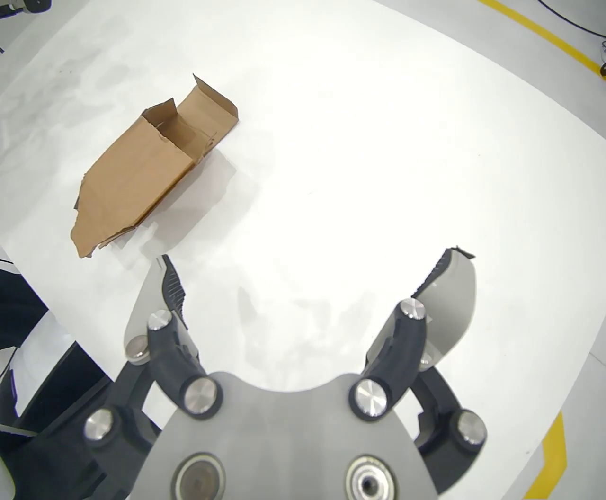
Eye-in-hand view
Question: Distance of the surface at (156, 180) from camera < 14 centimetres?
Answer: no

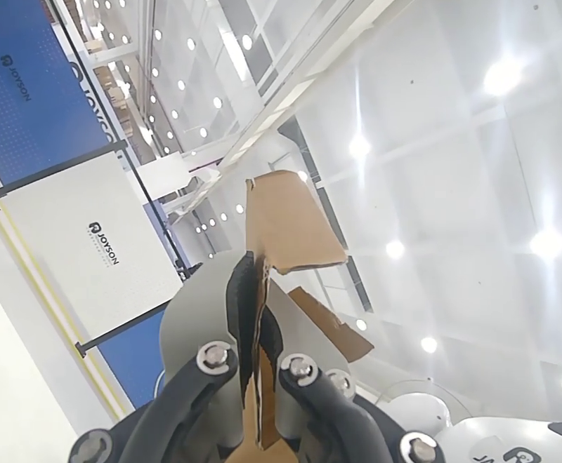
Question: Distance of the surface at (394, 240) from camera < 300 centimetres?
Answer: no

